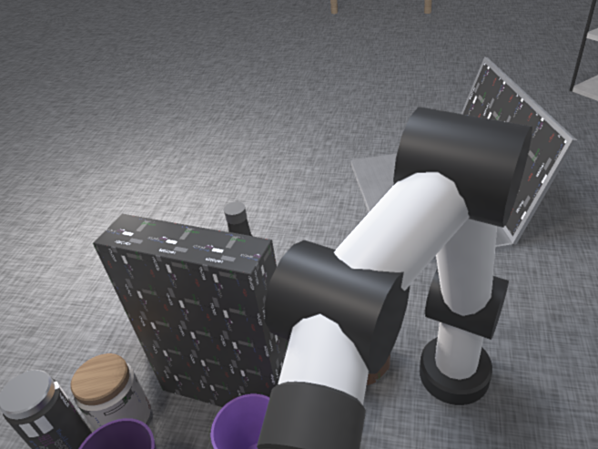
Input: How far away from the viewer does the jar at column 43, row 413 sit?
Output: 61.5 centimeters.
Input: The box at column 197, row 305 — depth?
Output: 58.5 centimeters.
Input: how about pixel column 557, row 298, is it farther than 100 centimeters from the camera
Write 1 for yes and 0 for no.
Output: 0
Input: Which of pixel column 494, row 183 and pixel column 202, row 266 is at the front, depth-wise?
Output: Pixel column 494, row 183.
